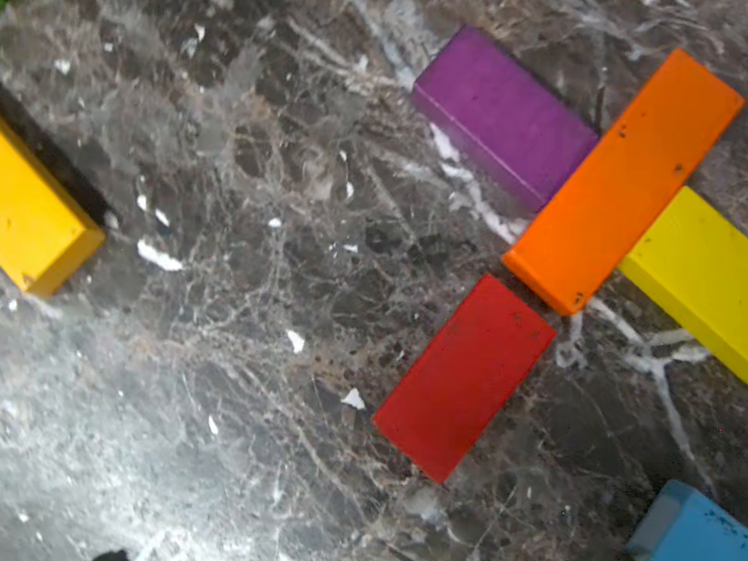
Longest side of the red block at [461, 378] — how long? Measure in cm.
Around 6.0 centimetres

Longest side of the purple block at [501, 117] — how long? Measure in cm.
Around 5.9 centimetres

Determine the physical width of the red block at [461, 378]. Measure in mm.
Around 30 millimetres

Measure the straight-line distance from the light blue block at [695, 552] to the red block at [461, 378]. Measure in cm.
Around 8.6 centimetres

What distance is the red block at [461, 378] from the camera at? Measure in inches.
Around 6.6 inches

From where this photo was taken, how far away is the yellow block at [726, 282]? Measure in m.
Around 0.166 metres

